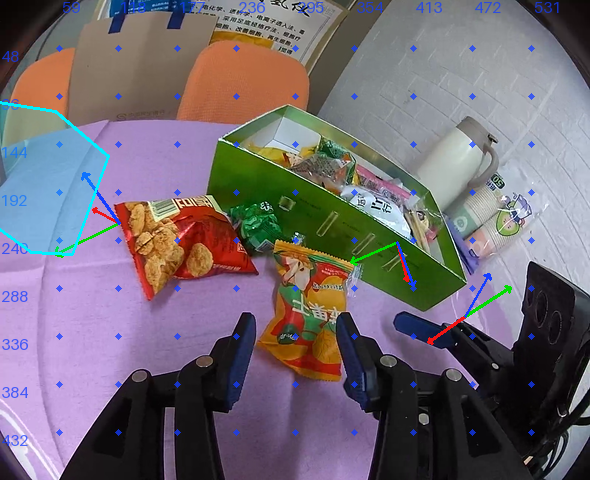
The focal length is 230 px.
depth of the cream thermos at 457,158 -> 37.0 centimeters
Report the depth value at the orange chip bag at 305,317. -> 14.9 centimeters
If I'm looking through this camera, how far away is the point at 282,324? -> 14.5 centimeters
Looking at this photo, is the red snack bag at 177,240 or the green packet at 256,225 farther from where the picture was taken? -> the green packet
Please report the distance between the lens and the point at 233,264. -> 15.9 centimeters
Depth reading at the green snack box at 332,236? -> 19.5 centimeters
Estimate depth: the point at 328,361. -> 13.8 centimeters
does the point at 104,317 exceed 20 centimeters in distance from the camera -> no
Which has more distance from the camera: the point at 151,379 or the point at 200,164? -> the point at 200,164
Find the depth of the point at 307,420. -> 12.6 centimeters
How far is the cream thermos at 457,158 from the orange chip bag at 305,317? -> 48.5 centimeters
